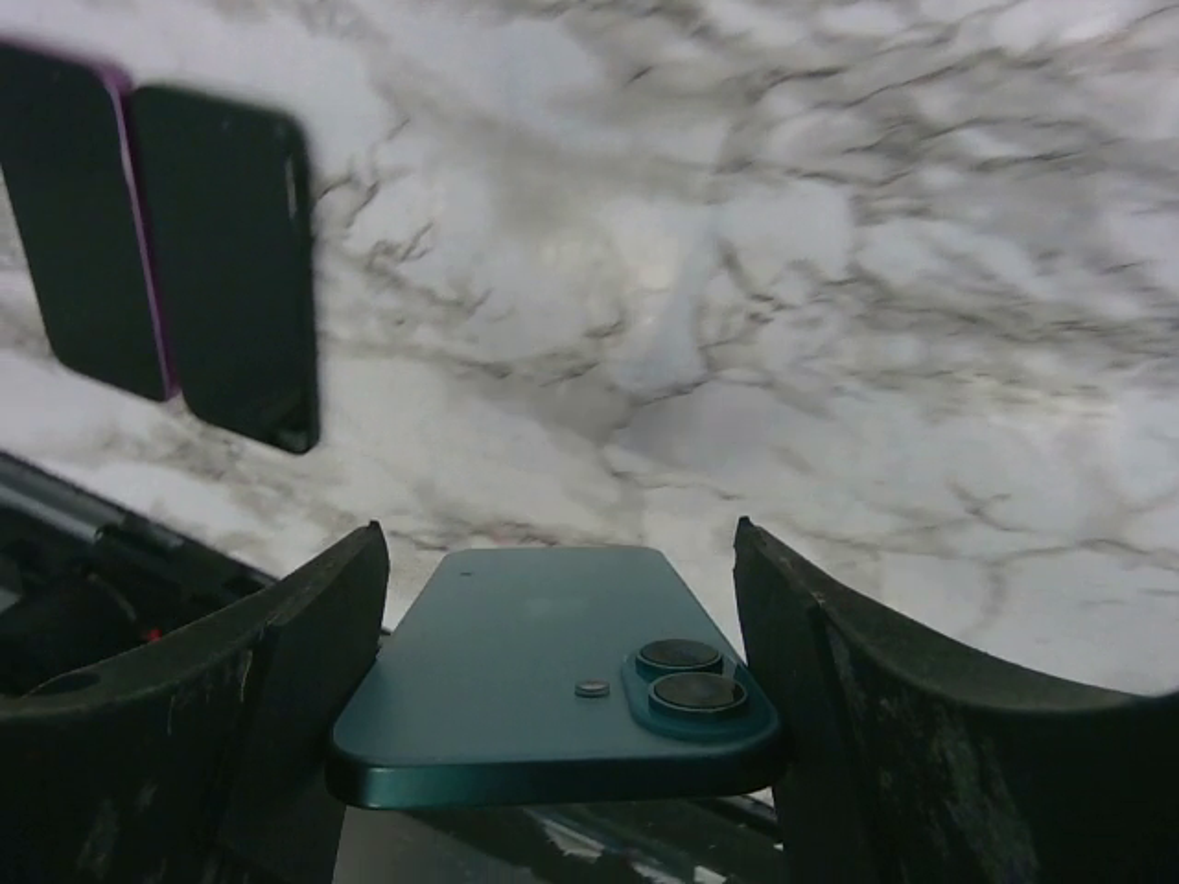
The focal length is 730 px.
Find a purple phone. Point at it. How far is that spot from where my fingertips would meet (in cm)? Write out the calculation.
Where the fingertips would meet: pixel (564, 542), depth ≈ 14.9 cm
Purple phone: pixel (67, 161), depth ≈ 28.6 cm
Forward = object depth - fingertip depth = 28.6 - 14.9 = 13.7 cm
Right of the fingertips ≈ -20.5 cm
Down from the fingertips ≈ -13.4 cm
Straight-line distance = sqrt(forward^2 + right^2 + down^2) = sqrt(13.7^2 + (-20.5)^2 + (-13.4)^2) = 28.1 cm
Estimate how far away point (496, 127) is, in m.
0.239
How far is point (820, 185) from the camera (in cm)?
21.7
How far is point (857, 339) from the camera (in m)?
0.236
